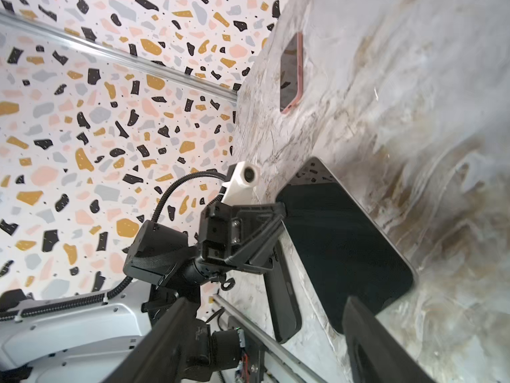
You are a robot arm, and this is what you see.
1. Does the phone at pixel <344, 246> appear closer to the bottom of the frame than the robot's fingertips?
No
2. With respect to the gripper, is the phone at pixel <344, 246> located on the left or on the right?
Right
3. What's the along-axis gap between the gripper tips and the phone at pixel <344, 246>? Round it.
Approx. 3 inches
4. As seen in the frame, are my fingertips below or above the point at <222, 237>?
Below
